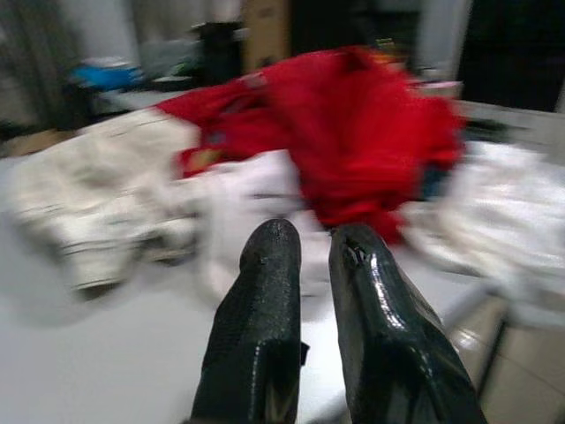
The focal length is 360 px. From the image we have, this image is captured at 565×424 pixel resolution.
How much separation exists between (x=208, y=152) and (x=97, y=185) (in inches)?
4.51

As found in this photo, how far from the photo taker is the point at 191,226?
0.954 feet

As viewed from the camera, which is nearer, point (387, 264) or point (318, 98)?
point (387, 264)

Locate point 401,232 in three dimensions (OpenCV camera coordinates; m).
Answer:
(0.116, 0.020, 0.351)

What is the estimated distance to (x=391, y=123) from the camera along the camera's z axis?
14.13 inches

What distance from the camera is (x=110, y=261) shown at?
310mm

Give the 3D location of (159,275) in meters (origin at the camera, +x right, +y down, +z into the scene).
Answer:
(-0.107, 0.054, 0.308)

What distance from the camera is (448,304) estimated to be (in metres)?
0.28

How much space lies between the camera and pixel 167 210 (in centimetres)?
30.3

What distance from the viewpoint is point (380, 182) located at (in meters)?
0.33

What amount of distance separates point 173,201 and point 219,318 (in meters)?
0.25

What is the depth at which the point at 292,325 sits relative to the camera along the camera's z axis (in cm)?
6.2

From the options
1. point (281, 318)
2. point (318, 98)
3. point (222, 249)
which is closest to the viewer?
point (281, 318)

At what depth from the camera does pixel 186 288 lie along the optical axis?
0.29m

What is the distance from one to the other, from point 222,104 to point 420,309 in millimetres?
408

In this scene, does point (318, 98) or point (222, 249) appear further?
point (318, 98)

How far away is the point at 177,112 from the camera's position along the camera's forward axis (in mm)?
463

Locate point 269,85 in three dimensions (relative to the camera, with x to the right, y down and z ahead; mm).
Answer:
(-14, -134, 377)

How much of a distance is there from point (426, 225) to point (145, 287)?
0.883 ft

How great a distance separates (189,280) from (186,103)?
0.883 ft

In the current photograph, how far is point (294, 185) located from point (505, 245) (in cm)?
20.6

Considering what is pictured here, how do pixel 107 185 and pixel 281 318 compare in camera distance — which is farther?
pixel 107 185

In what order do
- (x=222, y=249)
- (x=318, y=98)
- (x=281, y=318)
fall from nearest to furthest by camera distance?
(x=281, y=318)
(x=222, y=249)
(x=318, y=98)
